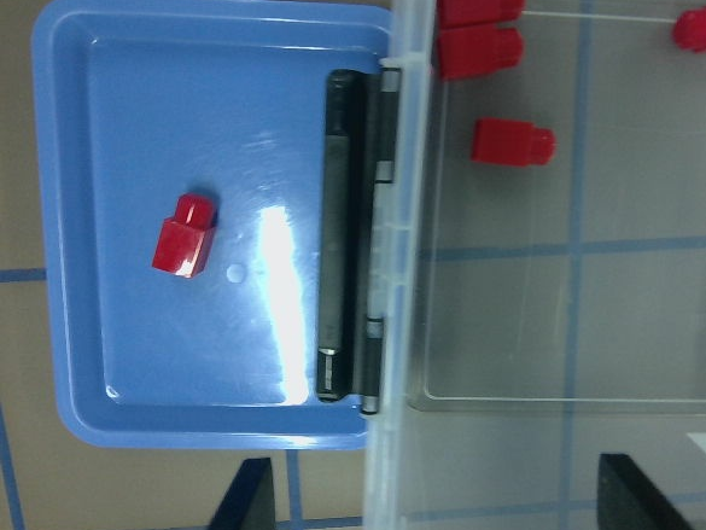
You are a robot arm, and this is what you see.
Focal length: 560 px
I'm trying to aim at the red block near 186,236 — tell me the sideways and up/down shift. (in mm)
left 161 mm, up 53 mm
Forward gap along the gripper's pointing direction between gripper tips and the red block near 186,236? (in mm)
252 mm
